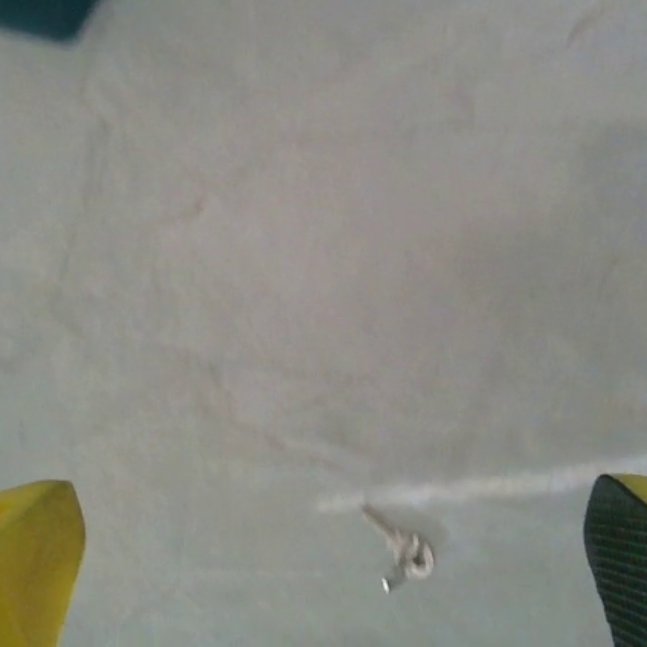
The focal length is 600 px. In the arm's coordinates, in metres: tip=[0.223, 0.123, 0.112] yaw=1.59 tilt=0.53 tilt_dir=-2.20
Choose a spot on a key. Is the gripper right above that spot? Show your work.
Key: pixel (402, 556)
Spot straight below the gripper: (475, 349)
Error right in the picture ≈ -0.024 m
Error up in the picture ≈ -0.078 m
Picture right, in the arm's axes = (cos(yaw), sin(yaw)) = (cos(1.59), sin(1.59)) = (-0.019, 1.000)
Picture up, in the arm's axes = (-sin(yaw), cos(yaw)) = (-1.000, -0.019)
Move = error right · picture right + error up · picture up = -0.024 · (-0.019, 1.000) + (-0.078) · (-1.000, -0.019) = (0.078, -0.023) m
Goal = tip + move = (0.223, 0.123) + (0.078, -0.023) = (0.301, 0.100) m
Distance to move = √(0.078² + (-0.023)²) = 0.081 m
Lined up (within 0.02 m)? 0.081 ≥ 0.02, so no
